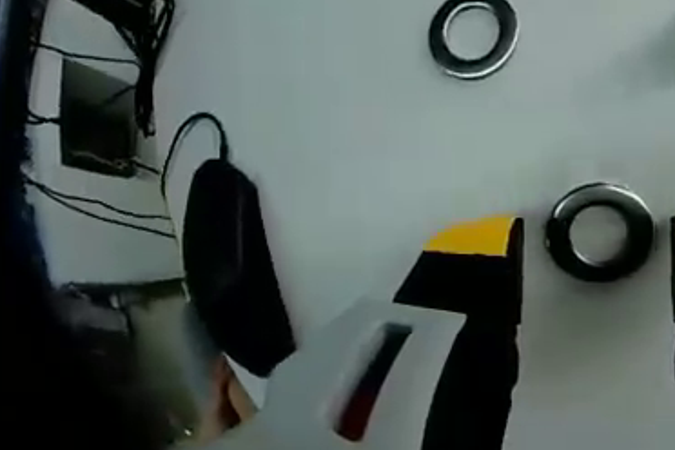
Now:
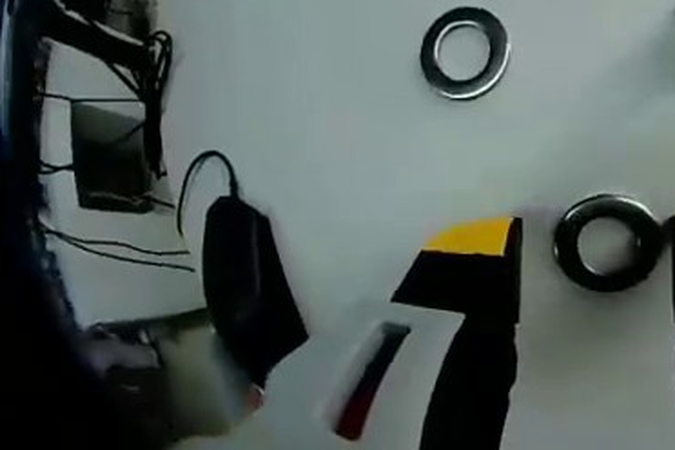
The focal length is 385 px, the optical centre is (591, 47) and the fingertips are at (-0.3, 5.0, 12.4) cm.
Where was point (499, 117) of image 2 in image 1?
[504, 100]
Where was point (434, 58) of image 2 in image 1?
[442, 37]
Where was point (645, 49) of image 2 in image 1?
[649, 46]
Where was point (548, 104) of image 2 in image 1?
[551, 90]
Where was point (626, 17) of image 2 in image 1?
[633, 13]
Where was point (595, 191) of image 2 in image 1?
[590, 180]
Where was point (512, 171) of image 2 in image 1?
[513, 157]
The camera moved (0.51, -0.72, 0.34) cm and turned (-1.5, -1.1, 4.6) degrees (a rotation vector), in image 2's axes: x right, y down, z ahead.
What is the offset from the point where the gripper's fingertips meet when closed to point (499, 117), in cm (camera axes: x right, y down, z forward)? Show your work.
Match in image 1: (504, 100)
Lens distortion: small
With the camera's turn undone = (504, 100) rotated by (1.5, 1.1, -4.6) degrees = (516, 96)
Disparity in y = 96 - 117 = -21 px
Pixels from centre = 96 - 47 = 49 px
Depth = (focal length · move down - pixels from centre · move ahead) / disparity = (385 · (-0.72) - 49 · 0.34) / (-21) = (-277.2 - 16.66) / (-21) = -293.86 / (-21) = 14.0 cm
Right of the camera = (x - centre x) · depth / focal length = (499 - 591) · 14.0 / 385 = -3.3 cm
Down from the camera = (y - centre y) · depth / focal length = (117 - 47) · 14.0 / 385 = 2.5 cm
From the fingertips = (right, down, depth) - fingertips = (-3.3, 2.5, 14.0) - (-0.3, 5.0, 12.4) = (-3.0, -2.5, 1.6) cm
Is that point where the fingertips would close? no
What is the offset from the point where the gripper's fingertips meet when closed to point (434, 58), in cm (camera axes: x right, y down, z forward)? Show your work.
Match in image 1: (442, 37)
Lens distortion: too large to triangulate
Depth by eye ≈ 14.0 cm
Right of the camera ≈ -6.1 cm
Down from the camera ≈ 0.4 cm
From the fingertips = (right, down, depth) - fingertips = (-6.1, 0.4, 14.0) - (-0.3, 5.0, 12.4) = (-5.8, -4.6, 1.6) cm
Is that point where the fingertips would close? no
